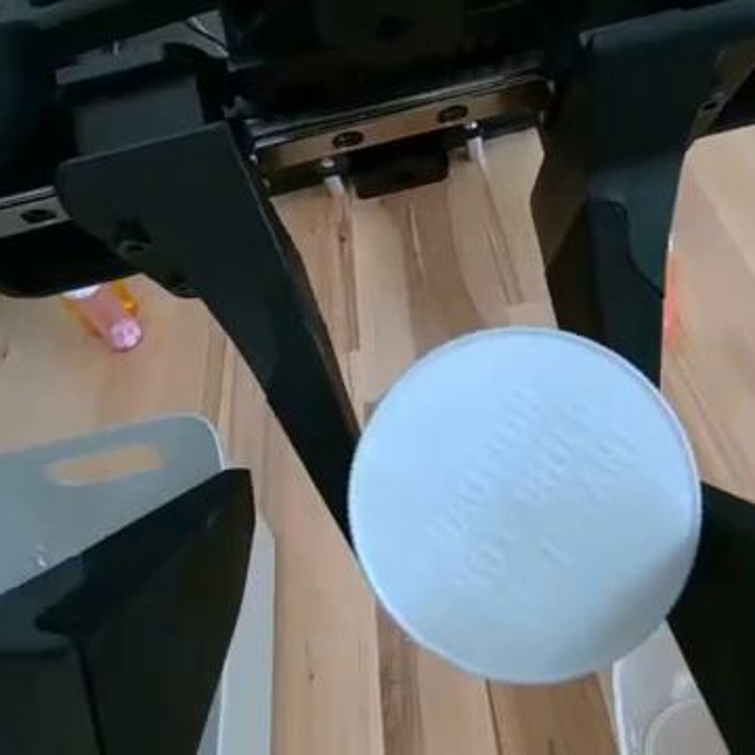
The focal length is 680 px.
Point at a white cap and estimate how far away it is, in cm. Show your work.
Location: (527, 489)
Opposite edges: (400, 379), (651, 630)
Size in pixels = sqrt((651 - 400)**2 + (630 - 379)**2) = 355 px
Actual size ~ 4.4 cm
Depth = focal length * actual size / size in pixels = 680 * 4.4 / 355 = 8.4 cm
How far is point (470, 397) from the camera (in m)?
0.086
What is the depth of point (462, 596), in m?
0.085
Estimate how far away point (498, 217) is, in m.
0.447
